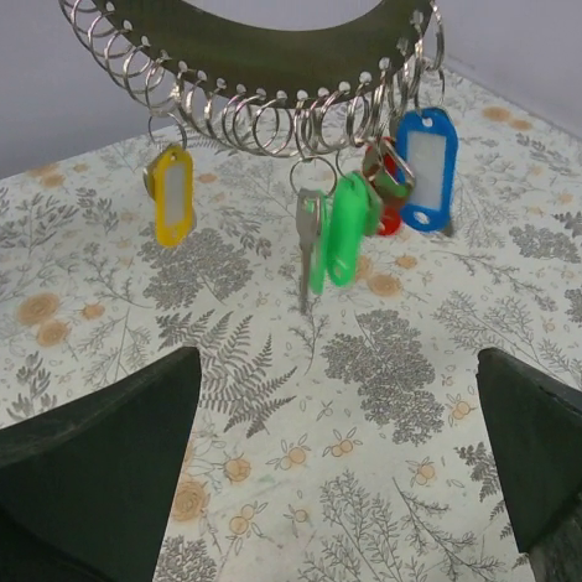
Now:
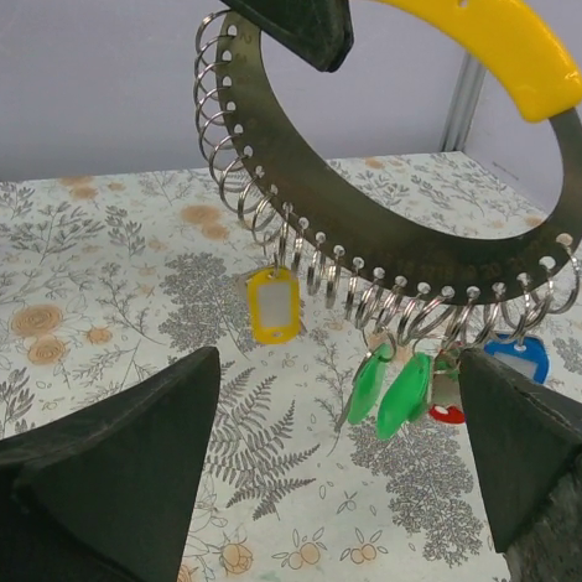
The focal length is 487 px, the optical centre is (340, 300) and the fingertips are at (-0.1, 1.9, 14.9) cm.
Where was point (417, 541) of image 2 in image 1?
[387, 430]
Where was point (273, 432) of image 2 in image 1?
[255, 364]
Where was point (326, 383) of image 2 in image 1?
[297, 312]
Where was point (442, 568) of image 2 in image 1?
[409, 448]
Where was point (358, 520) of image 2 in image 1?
[335, 423]
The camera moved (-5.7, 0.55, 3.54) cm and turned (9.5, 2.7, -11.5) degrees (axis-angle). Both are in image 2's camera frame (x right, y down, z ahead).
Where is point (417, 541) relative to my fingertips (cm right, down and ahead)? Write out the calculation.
Same point in image 1: (387, 430)
Lens distortion: small
With the camera's turn undone = (387, 430) rotated by (-9.5, -2.7, 11.5) degrees = (329, 525)
Shift in x = 329 − 417 = -88 px
Pixels from centre = 329 − 340 = -11 px
Depth = (focal length × move right − pixels from centre × move ahead) ÷ shift = (487 × (-5.7) − (-11) × 3.54) ÷ (-88) = (-2775.9 − (-38.94)) ÷ (-88) = -2736.96 ÷ (-88) = 31.1 cm
Right of the camera ≈ 5.0 cm
Down from the camera ≈ 15.6 cm
From the fingertips = (right, down, depth) − fingertips = (5.0, 15.6, 31.1) − (-0.1, 1.9, 14.9) = (5.1, 13.7, 16.2) cm
Between the fingers? no
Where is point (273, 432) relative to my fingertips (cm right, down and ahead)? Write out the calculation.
Same point in image 1: (255, 364)
Lens distortion: small
With the camera's turn undone = (255, 364) rotated by (-9.5, -2.7, 11.5) degrees = (208, 428)
Shift in x = 208 − 273 = -65 px
Pixels from centre = 208 − 340 = -132 px
Depth = (focal length × move right − pixels from centre × move ahead) ÷ shift = (487 × (-5.7) − (-132) × 3.54) ÷ (-65) = (-2775.9 − (-467.28)) ÷ (-65) = -2308.62 ÷ (-65) = 35.5 cm
Right of the camera = (x − centre x) × depth ÷ focal length = (273 − 340) × 35.5 ÷ 487 = -4.9 cm
Down from the camera = (y − centre y) × depth ÷ focal length = (432 − 300) × 35.5 ÷ 487 = 9.6 cm
From the fingertips = (right, down, depth) − fingertips = (-4.9, 9.6, 35.5) − (-0.1, 1.9, 14.9) = (-4.8, 7.7, 20.6) cm
Between the fingers? no
